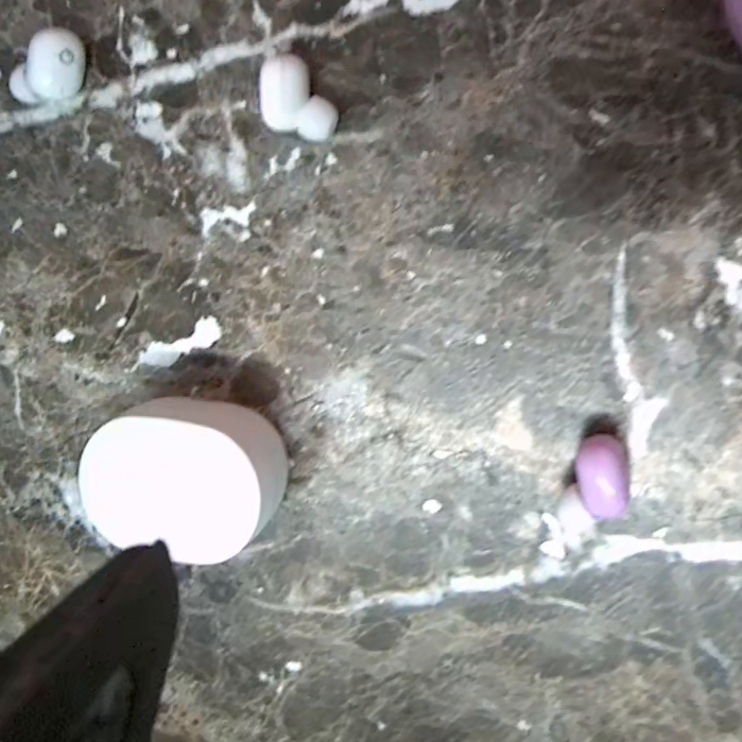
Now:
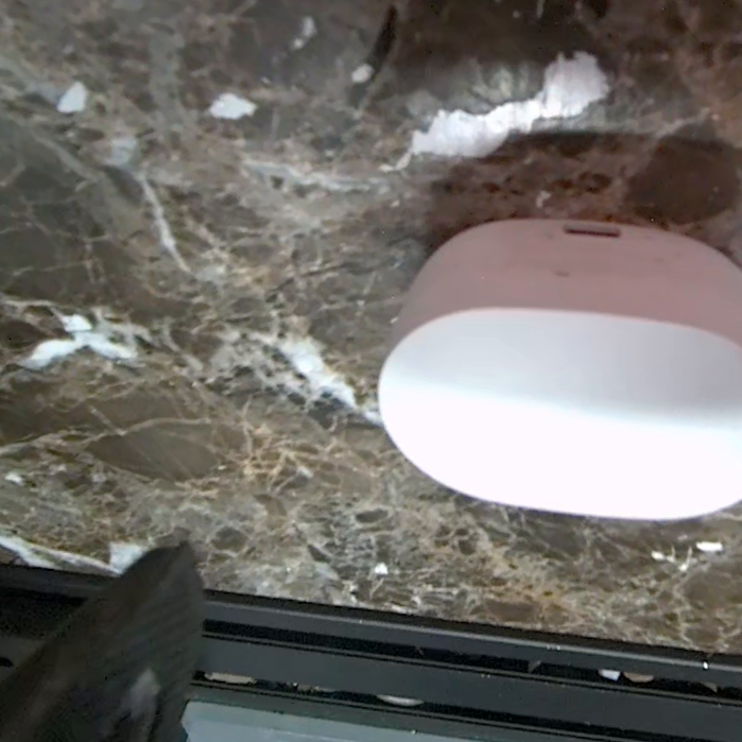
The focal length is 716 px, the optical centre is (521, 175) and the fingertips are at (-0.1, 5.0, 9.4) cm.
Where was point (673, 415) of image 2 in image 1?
[212, 499]
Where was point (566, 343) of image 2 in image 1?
[163, 438]
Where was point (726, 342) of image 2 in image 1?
[236, 445]
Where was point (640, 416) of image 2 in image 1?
[197, 499]
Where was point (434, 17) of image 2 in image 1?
[153, 298]
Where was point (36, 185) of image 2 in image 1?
out of view
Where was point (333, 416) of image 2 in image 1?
[79, 540]
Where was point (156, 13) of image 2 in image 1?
[43, 291]
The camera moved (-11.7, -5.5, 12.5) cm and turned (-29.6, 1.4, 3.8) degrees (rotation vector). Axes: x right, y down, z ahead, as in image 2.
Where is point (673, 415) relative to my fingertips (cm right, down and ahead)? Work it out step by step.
Match in image 1: (212, 499)
Lens distortion: small
Without the rotation = (212, 499) rotated by (29.6, -1.4, -3.8) degrees = (229, 129)
Disparity in x = 229 − 673 = -444 px
Pixels from centre = 229 − 521 = -292 px
Depth = (focal length × move right − pixels from centre × move ahead) ÷ disparity = (716 × (-11.7) − (-292) × 12.5) ÷ (-444) = (-8377.2 − (-3650)) ÷ (-444) = -4727.2 ÷ (-444) = 10.6 cm
Right of the camera ≈ 2.3 cm
Down from the camera ≈ 3.3 cm
From the fingertips = (right, down, depth) − fingertips = (2.3, 3.3, 10.6) − (-0.1, 5.0, 9.4) = (2.4, -1.7, 1.2) cm
Would closing now pinch that exact spot? no
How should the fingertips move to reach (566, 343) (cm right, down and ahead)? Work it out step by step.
Match in image 1: (163, 438)
Lens distortion: small
Without the rotation = (163, 438) rotated by (29.6, -1.4, -3.8) degrees = (167, 80)
Disparity in x = 167 − 566 = -399 px
Pixels from centre = 167 − 521 = -354 px
Depth = (focal length × move right − pixels from centre × move ahead) ÷ disparity = (716 × (-11.7) − (-354) × 12.5) ÷ (-399) = (-8377.2 − (-4425)) ÷ (-399) = -3952.2 ÷ (-399) = 9.9 cm
Right of the camera = (x − centre x) × depth ÷ focal length = (566 − 521) × 9.9 ÷ 716 = 0.6 cm
Down from the camera = (y − centre y) × depth ÷ focal length = (343 − 175) × 9.9 ÷ 716 = 2.3 cm
From the fingertips = (right, down, depth) − fingertips = (0.6, 2.3, 9.9) − (-0.1, 5.0, 9.4) = (0.7, -2.7, 0.5) cm
Would closing now pinch that exact spot? no
